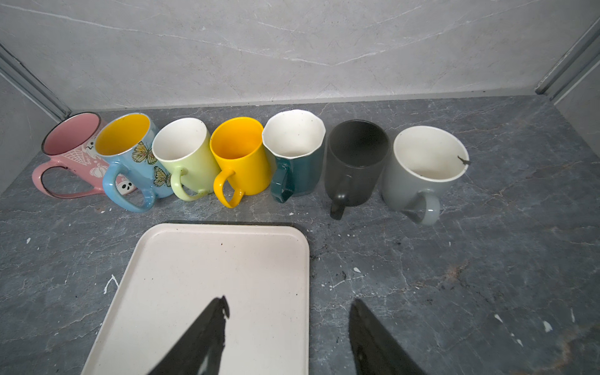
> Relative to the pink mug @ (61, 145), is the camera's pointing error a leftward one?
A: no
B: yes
A
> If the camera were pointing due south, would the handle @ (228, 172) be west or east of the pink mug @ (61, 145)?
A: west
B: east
A
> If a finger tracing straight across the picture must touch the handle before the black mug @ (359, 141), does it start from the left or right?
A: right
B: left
B
